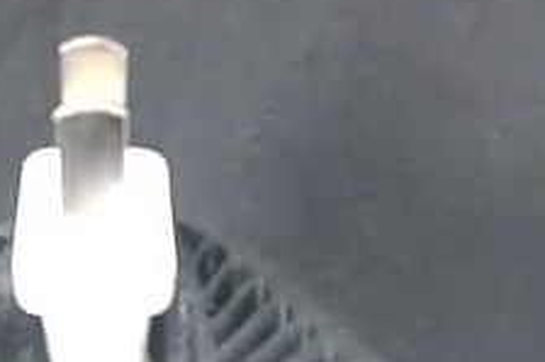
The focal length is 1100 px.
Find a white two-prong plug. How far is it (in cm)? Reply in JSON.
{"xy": [93, 229], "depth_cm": 11.1}
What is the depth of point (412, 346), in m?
0.173
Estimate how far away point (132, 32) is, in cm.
17.2
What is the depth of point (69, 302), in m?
0.109
